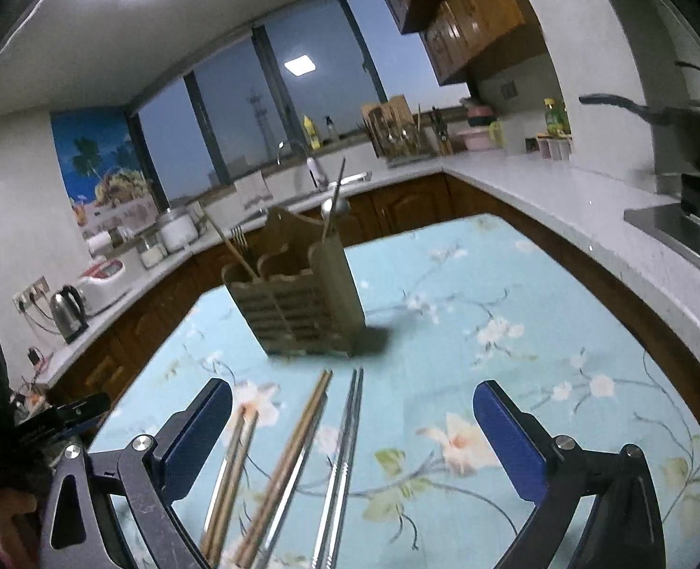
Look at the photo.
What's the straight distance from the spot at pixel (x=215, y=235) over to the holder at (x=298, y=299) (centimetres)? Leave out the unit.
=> 156.9
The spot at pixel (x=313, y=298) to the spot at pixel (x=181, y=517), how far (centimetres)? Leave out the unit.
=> 27.9
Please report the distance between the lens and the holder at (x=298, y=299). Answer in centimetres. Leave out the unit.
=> 32.2
